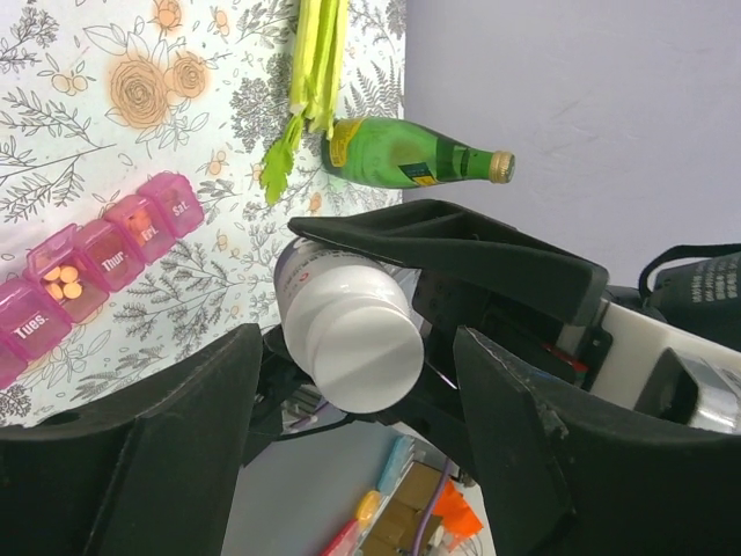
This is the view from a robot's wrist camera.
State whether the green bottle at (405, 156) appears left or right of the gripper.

right

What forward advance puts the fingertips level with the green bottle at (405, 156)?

275 mm

